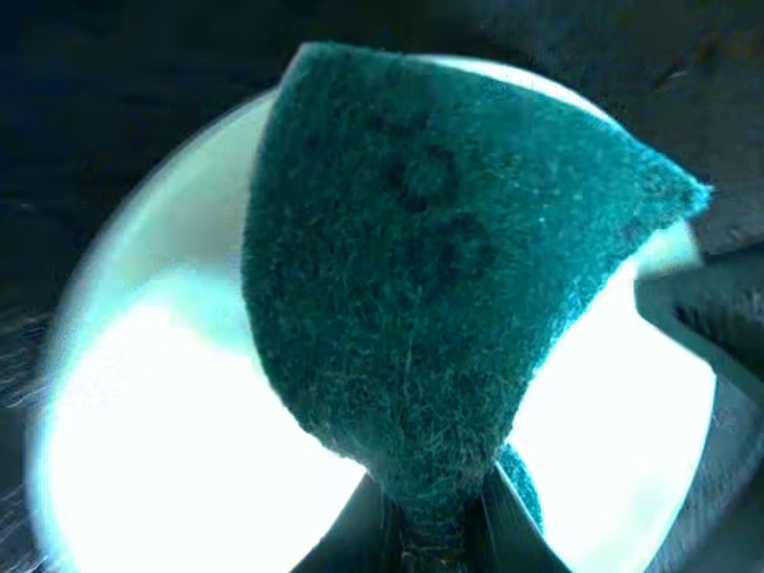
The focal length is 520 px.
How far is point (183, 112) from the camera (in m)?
0.12
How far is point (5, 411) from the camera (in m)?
0.12
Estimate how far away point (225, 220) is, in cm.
12.7
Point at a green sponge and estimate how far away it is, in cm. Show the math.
Location: (456, 204)
Opposite edges: (298, 421), (528, 90)
Size in pixels = sqrt((528 - 298)**2 + (421 - 90)**2) = 403 px
Real size ~ 6.3 cm
Depth = focal length * real size / size in pixels = 520 * 6.3 / 403 = 8.1 cm
